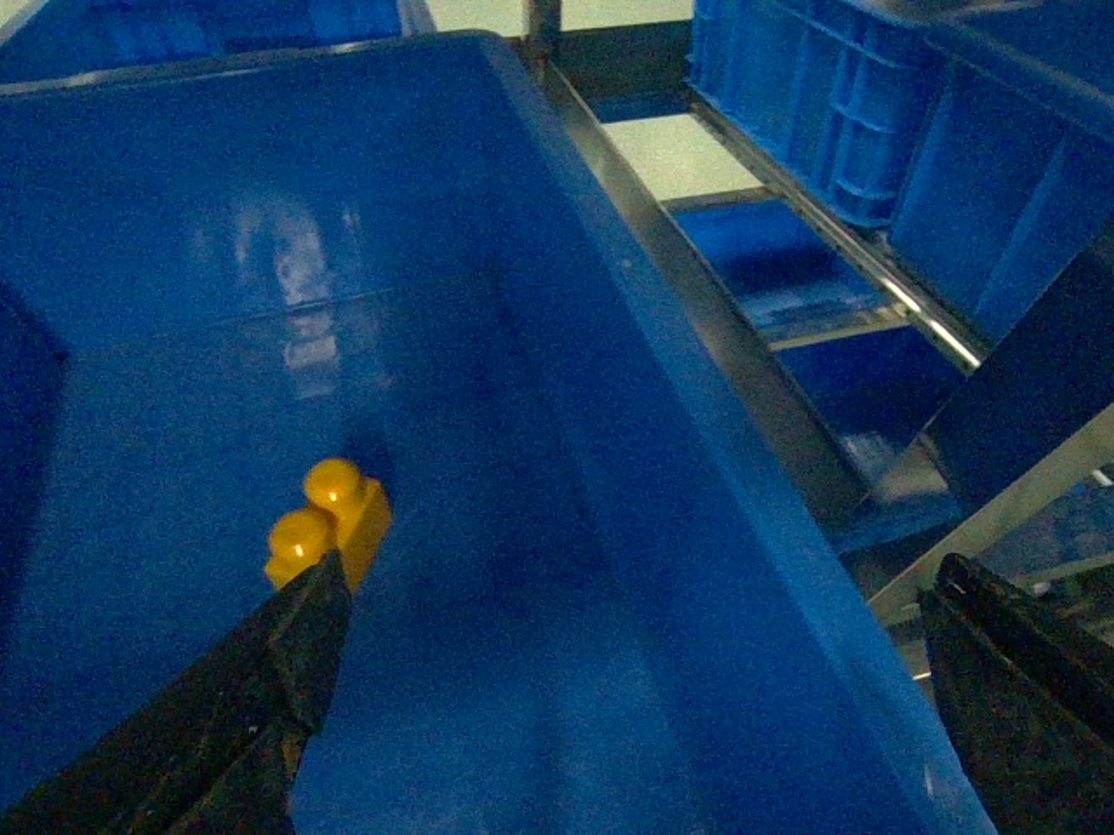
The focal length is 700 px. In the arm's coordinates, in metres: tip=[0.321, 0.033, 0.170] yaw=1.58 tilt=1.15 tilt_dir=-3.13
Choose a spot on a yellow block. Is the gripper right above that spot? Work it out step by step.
Yellow block: pixel (326, 517)
Where the gripper would land: (596, 810)
Offset right in the image ~ -0.125 m
Offset up in the image ~ 0.122 m
Image right, in the arm's axes = (cos(yaw), sin(yaw)) = (cos(1.58), sin(1.58)) = (-0.009, 1.000)
Image up, in the arm's axes = (-sin(yaw), cos(yaw)) = (-1.000, -0.009)
Move = offset right * image right + offset up * image up = -0.125 * (-0.009, 1.000) + 0.122 * (-1.000, -0.009) = (-0.121, -0.126) m
Target = tip + move = (0.321, 0.033) + (-0.121, -0.126) = (0.200, -0.093) m
Length of the move = sqrt((-0.121)**2 + (-0.126)**2) = 0.175 m
Lined up (within 0.02 m)? 0.175 >= 0.02, so no
